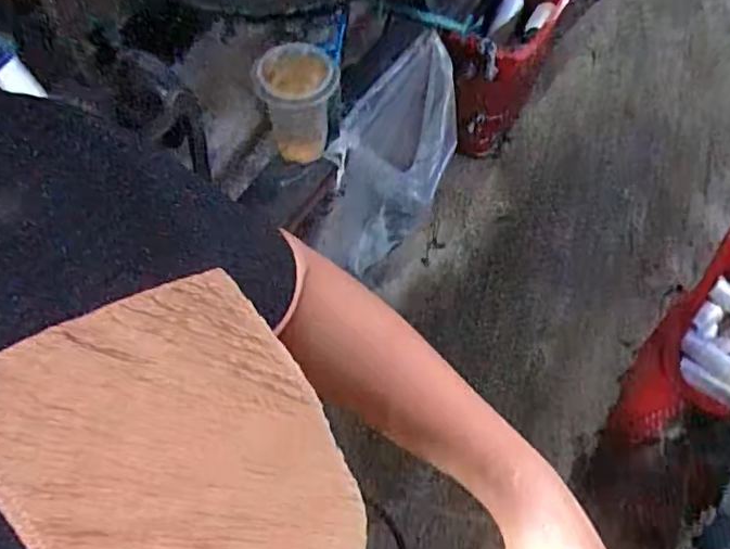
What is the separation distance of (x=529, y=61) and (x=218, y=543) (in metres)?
1.334

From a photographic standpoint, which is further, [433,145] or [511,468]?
[433,145]

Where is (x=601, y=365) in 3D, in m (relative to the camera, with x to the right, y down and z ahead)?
(0.574, 0.220, 1.549)

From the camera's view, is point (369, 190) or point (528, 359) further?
point (528, 359)

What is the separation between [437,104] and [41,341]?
0.908 m

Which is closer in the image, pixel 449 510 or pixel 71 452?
pixel 71 452

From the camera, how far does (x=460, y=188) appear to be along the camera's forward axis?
5.443 ft

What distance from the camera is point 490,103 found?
151.2 centimetres

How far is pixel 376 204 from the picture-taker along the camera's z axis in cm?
109.8

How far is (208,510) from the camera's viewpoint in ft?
0.828

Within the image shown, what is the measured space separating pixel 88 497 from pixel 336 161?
28.79 inches

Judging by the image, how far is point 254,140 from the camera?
2.853ft

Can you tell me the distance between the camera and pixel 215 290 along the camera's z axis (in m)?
0.260

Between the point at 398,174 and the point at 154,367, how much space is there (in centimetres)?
76.8

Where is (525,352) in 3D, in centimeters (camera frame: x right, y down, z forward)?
(40.3, 19.5, 160.5)

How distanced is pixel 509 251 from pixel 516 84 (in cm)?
42.3

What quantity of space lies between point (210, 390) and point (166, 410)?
0.022m

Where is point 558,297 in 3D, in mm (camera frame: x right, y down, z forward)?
(489, 59, 1619)

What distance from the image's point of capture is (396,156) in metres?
1.075

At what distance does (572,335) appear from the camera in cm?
158.5

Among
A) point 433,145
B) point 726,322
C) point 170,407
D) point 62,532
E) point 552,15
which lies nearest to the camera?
point 62,532

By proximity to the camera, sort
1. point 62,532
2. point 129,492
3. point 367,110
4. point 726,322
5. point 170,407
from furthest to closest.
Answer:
point 726,322 → point 367,110 → point 170,407 → point 129,492 → point 62,532

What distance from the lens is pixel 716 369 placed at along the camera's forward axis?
3.829ft
